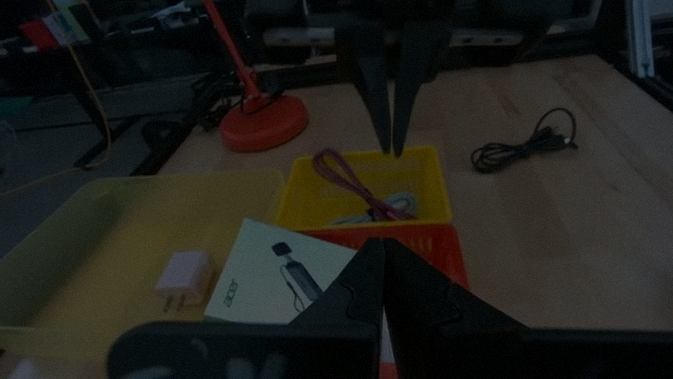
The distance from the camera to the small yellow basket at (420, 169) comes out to 368 mm.
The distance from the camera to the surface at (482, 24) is 220 mm.
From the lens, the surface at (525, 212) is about 338 mm away.
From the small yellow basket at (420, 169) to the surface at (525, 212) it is 111 mm.
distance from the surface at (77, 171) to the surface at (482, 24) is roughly 3021 mm
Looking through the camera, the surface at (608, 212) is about 321 mm away.
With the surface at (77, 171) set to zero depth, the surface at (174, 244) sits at -2084 mm.
